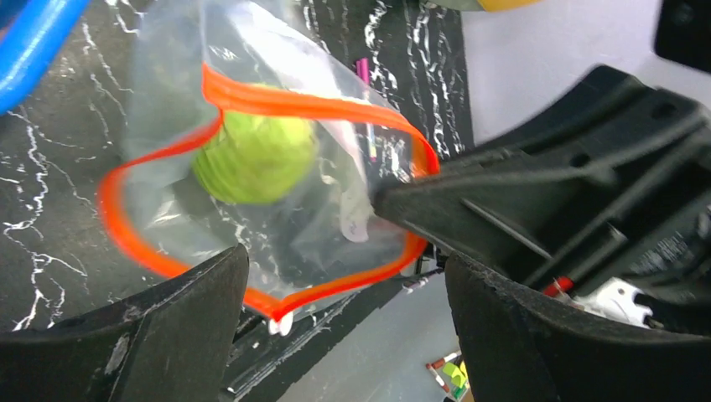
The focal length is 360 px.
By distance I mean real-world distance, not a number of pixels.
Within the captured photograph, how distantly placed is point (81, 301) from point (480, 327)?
33.8 centimetres

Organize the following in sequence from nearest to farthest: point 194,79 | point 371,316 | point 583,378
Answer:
point 583,378 → point 194,79 → point 371,316

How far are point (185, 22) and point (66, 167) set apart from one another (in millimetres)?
162

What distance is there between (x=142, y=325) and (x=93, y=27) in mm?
311

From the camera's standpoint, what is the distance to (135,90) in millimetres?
310

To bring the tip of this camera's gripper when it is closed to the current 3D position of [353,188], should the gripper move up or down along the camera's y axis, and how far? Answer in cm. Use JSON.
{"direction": "up", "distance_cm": 2.6}

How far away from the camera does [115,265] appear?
1.052 ft

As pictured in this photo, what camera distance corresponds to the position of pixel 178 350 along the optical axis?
3.50 inches

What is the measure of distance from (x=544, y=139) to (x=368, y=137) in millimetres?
81

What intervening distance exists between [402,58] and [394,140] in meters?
0.448

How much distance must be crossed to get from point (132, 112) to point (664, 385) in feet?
1.196

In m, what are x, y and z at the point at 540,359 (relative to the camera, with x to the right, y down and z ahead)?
(0.038, 0.031, 0.070)

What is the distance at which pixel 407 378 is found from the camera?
710 millimetres

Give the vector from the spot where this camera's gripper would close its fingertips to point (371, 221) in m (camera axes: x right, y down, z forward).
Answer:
(0.012, -0.011, 0.018)

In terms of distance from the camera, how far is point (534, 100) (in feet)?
2.159

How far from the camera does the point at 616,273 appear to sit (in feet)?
0.509

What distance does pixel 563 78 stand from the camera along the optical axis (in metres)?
0.611

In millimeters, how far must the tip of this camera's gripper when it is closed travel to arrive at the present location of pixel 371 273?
40

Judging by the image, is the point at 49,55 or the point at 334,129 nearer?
the point at 334,129

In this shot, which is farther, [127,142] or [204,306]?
[127,142]

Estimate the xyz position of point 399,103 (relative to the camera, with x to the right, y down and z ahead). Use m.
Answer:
(0.077, -0.155, 0.556)

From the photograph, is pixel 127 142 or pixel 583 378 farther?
pixel 127 142

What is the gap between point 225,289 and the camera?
0.120m

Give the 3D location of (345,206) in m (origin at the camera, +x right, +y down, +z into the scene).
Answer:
(-0.002, 0.001, 0.164)

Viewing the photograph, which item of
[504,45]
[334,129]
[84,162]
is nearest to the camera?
[334,129]

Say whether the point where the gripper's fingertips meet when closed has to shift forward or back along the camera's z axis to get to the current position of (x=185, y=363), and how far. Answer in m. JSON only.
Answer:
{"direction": "back", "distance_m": 0.057}

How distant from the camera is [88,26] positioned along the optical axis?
281mm
